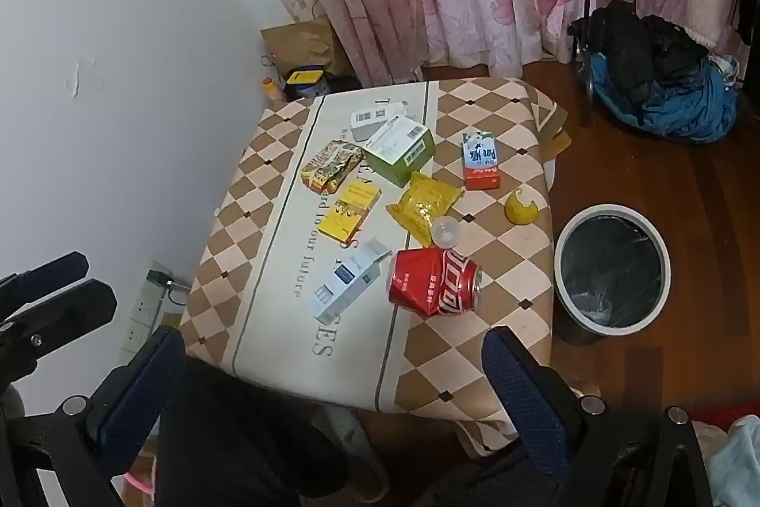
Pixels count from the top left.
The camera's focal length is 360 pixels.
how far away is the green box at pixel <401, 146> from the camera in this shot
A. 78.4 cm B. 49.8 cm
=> B. 49.8 cm
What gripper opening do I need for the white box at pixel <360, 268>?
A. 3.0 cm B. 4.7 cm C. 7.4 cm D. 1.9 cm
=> B. 4.7 cm
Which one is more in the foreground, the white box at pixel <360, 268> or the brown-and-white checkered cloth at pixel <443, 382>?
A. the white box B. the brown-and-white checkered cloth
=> B. the brown-and-white checkered cloth
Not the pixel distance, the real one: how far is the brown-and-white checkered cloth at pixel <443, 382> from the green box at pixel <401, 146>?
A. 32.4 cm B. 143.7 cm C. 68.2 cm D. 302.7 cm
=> A. 32.4 cm
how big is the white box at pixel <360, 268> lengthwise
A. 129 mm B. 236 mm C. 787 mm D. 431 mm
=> A. 129 mm
